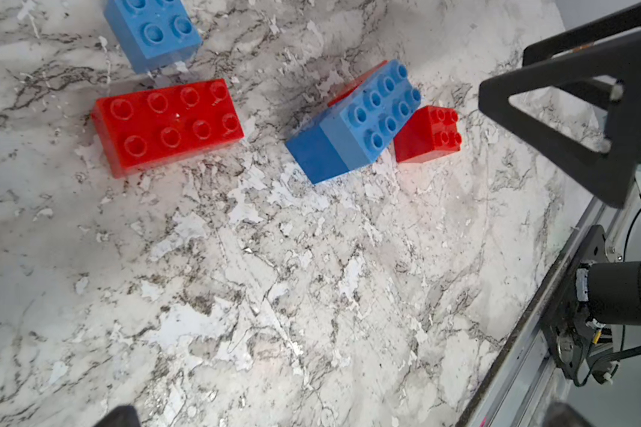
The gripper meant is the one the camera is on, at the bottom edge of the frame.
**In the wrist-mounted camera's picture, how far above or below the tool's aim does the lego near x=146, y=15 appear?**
Up by 7.0 centimeters

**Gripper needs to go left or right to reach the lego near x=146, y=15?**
Left

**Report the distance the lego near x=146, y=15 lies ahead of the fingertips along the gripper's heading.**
About 15.0 centimeters

